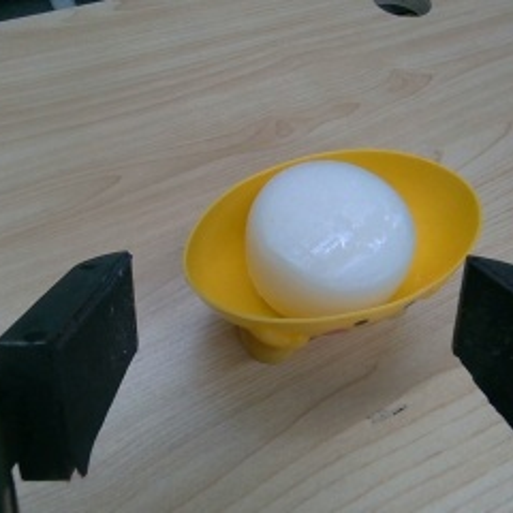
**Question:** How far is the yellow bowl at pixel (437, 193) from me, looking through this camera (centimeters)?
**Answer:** about 20.5 cm

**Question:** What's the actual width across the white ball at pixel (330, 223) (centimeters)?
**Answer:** about 6.3 cm

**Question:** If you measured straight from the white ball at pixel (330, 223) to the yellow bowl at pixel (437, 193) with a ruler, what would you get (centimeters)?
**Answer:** about 6.5 cm

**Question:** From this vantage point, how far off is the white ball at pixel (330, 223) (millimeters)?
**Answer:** about 172 mm

